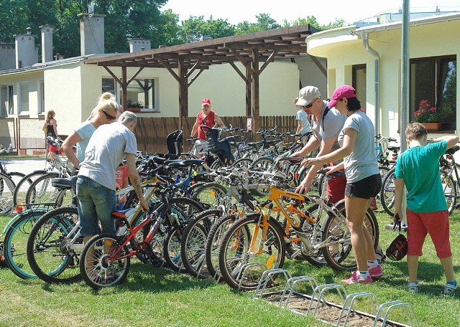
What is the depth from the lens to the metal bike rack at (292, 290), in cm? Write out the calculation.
Opposite edges: (278, 304), (316, 282)
True size across the view ~ 37.1 cm
Size in pixels = sqrt((316 - 278)**2 + (304 - 282)**2) = 44 px
Focal length ~ 720 px
Depth = focal length * true size / size in pixels = 720 * 37.1 / 44 = 607.1 cm
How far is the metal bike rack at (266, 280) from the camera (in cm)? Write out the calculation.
Opposite edges: (253, 296), (291, 275)
True size across the view ~ 38.9 cm
Size in pixels = sqrt((291 - 253)**2 + (296 - 275)**2) = 43 px
Depth = focal length * true size / size in pixels = 720 * 38.9 / 43 = 651.3 cm
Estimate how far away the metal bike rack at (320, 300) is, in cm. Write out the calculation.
Opposite edges: (307, 309), (346, 291)
True size across the view ~ 34.1 cm
Size in pixels = sqrt((346 - 307)**2 + (309 - 291)**2) = 43 px
Depth = focal length * true size / size in pixels = 720 * 34.1 / 43 = 571.0 cm
